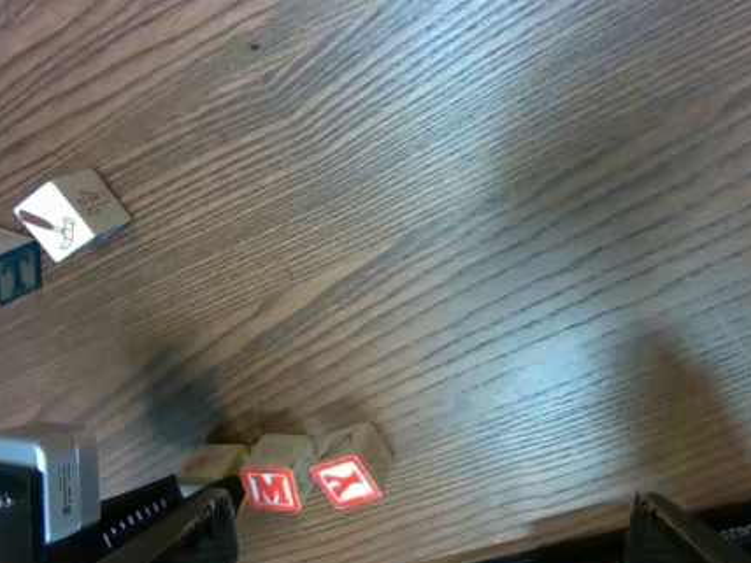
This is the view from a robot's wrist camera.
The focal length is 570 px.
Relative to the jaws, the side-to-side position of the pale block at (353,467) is 40 millimeters to the left.
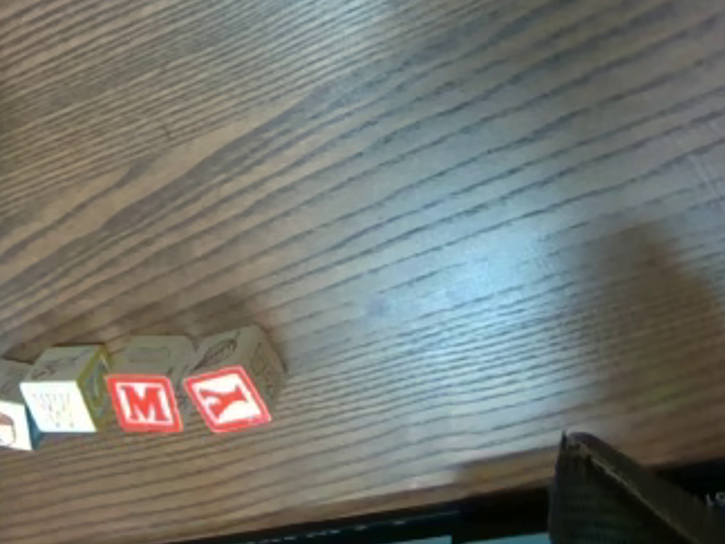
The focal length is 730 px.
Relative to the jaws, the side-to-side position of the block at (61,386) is 93 millimeters to the left.
